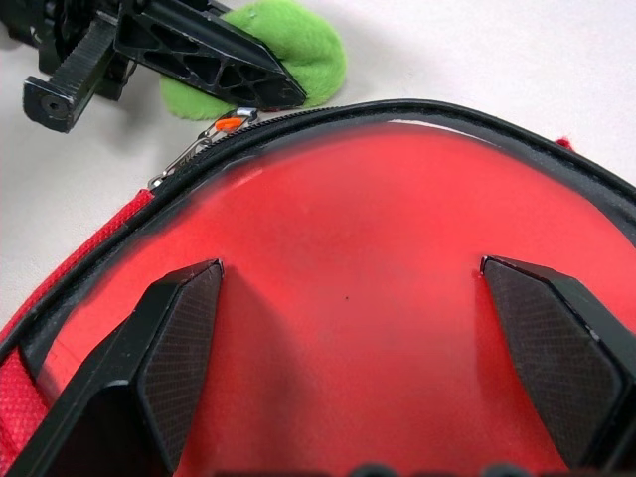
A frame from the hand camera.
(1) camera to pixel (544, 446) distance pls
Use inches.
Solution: ~3.3in.
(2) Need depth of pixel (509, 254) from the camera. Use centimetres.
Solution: ~10.9cm.
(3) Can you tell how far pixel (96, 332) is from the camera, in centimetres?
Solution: ~9.3cm.
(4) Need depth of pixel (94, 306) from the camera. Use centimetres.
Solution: ~9.6cm.
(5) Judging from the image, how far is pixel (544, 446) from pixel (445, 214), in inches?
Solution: ~2.5in.
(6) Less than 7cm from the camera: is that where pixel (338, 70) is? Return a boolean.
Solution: False
